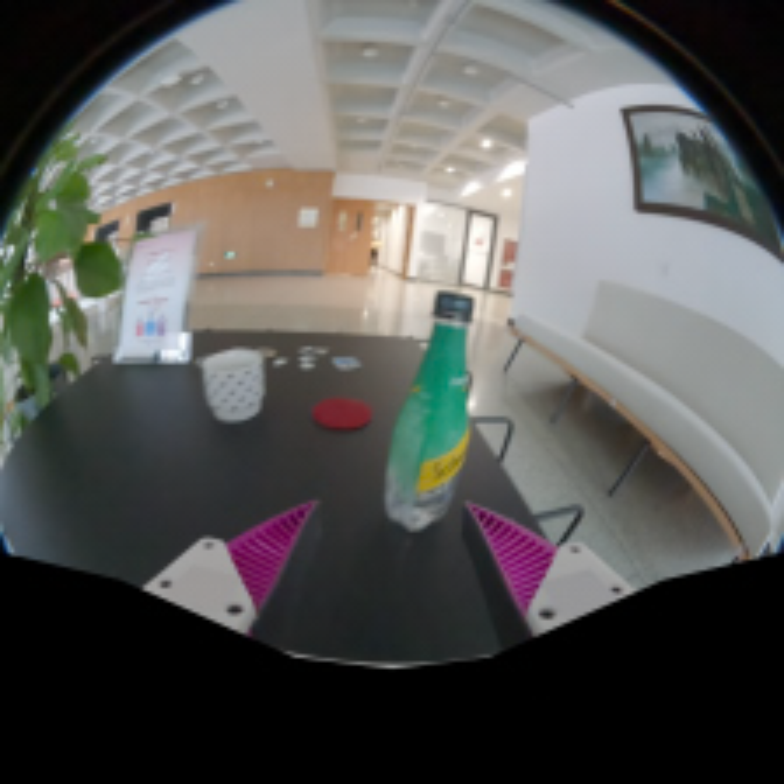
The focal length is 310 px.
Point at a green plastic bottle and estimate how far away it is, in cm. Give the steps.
Position in the image: (432, 421)
Opposite edges: (404, 405), (468, 421)
Size in the image = sqrt((468 - 404)^2 + (421 - 405)^2) = 66 px
Actual size ≈ 5.2 cm
Depth = focal length * actual size / size in the image = 310 * 5.2 / 66 = 24.4 cm
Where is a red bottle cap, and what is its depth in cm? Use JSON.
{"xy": [344, 414], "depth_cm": 45.7}
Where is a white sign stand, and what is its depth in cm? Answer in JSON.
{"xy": [155, 302], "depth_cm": 52.5}
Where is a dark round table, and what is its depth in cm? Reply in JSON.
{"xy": [211, 491], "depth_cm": 27.1}
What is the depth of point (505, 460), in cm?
102.4
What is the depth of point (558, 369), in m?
2.29
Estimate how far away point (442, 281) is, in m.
6.47
